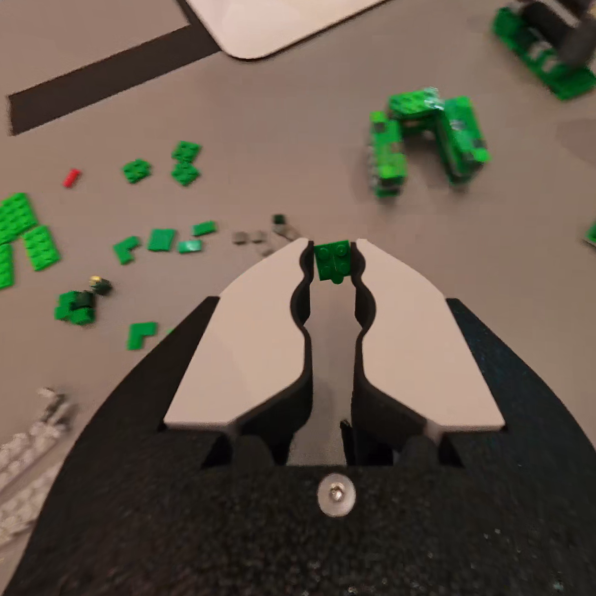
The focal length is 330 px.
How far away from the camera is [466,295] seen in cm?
19.9

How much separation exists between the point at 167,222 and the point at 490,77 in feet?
0.914

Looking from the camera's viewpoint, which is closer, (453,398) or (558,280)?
(453,398)

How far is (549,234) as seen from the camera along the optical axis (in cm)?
19.9

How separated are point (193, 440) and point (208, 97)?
0.936ft

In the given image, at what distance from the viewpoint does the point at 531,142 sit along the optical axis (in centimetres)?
21.7

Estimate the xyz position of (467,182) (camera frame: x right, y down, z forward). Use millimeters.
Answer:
(123, -84, 216)

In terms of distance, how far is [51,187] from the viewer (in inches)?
10.41

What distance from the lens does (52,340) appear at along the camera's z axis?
23.2 cm

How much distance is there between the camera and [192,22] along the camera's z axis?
29.4cm

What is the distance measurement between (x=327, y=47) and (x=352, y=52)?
2.3 centimetres

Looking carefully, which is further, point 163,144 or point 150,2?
point 150,2

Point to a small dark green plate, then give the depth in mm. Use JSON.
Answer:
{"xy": [333, 261], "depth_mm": 137}

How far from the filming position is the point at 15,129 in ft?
0.934

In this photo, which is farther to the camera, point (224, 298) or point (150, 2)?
point (150, 2)

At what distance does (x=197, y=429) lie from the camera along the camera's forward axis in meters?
0.068

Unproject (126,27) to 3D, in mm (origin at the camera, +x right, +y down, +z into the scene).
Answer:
(-157, -255, 302)

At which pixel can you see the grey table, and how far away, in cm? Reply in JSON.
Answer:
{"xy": [237, 137], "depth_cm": 25.4}

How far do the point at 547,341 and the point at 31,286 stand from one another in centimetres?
33.6
